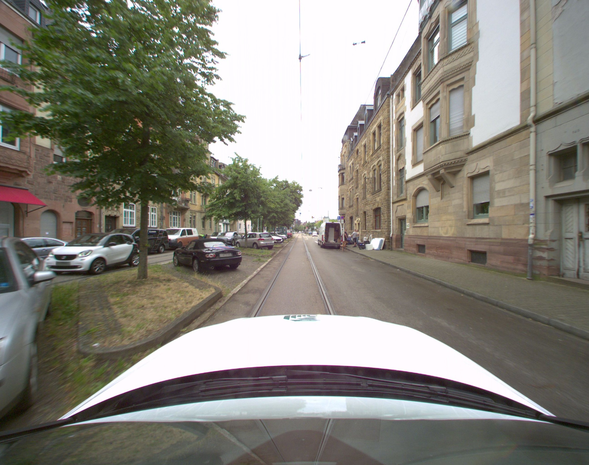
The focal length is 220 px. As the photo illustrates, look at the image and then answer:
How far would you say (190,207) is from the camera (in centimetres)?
3006

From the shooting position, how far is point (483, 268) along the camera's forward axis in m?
8.29

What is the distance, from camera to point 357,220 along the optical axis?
2610 centimetres

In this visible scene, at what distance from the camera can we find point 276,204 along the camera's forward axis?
630 inches

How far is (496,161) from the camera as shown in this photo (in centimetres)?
781

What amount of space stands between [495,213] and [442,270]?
8.82 ft

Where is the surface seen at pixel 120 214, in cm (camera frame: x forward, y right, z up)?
(1824, -1478, 137)

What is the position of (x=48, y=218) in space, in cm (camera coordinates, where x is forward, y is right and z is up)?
(1335, -1515, 72)

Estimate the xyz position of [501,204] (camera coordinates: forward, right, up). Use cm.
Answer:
(766, 704, 91)

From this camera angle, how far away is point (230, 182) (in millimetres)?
15440

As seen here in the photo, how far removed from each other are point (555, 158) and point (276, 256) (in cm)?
1226

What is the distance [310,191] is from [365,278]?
2911 centimetres

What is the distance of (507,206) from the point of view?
290 inches

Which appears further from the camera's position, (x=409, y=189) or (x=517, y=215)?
(x=409, y=189)

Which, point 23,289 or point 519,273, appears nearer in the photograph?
point 23,289

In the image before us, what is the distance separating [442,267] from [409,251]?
4967 millimetres

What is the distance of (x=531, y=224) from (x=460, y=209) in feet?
10.2

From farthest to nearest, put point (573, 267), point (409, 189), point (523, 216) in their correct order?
point (409, 189) > point (523, 216) > point (573, 267)

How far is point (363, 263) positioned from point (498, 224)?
5.63 meters

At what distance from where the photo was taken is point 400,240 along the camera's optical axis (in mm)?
15947

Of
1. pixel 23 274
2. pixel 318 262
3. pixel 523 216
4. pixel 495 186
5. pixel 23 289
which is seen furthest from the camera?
pixel 318 262

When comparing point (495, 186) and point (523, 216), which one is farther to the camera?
point (495, 186)

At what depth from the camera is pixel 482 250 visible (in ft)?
27.4
